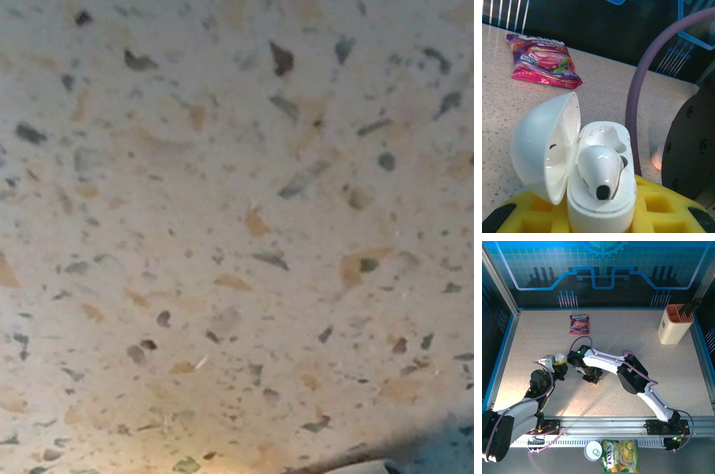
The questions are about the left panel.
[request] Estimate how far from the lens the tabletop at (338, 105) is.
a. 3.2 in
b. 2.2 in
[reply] b
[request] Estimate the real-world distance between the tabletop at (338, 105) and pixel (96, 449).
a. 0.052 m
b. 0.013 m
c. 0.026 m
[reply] a
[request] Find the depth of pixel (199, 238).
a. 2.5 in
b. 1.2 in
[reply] a
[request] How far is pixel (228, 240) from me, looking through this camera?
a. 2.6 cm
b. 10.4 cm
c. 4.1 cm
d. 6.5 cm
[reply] d
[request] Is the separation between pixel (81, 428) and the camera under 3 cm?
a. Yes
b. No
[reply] b
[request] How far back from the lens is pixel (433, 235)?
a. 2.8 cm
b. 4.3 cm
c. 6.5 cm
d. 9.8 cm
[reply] c
